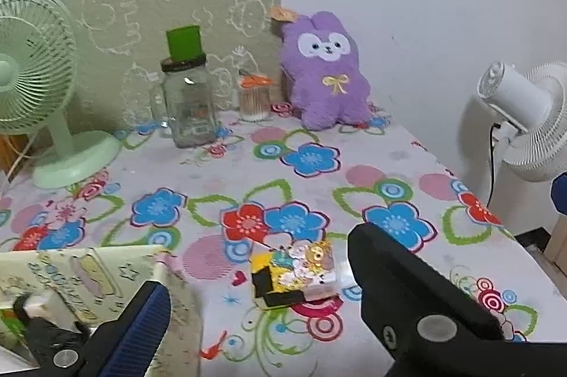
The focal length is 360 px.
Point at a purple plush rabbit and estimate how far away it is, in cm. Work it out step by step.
Position in the image: (326, 80)
Endpoints: (292, 79), (358, 63)
Size in the image = sqrt((358 - 292)^2 + (79 - 63)^2) = 68 px
Physical size ≈ 11.4 cm
Distance = focal length * physical size / size in the image = 360 * 11.4 / 68 = 60.4 cm
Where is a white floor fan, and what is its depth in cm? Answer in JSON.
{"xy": [538, 120], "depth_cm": 61.2}
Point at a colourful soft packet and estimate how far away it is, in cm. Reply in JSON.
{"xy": [295, 274], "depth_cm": 29.0}
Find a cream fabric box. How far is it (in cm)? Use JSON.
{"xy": [79, 277], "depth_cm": 22.7}
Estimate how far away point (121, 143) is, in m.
0.586
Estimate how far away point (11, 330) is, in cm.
21.9
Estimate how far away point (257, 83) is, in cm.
55.5
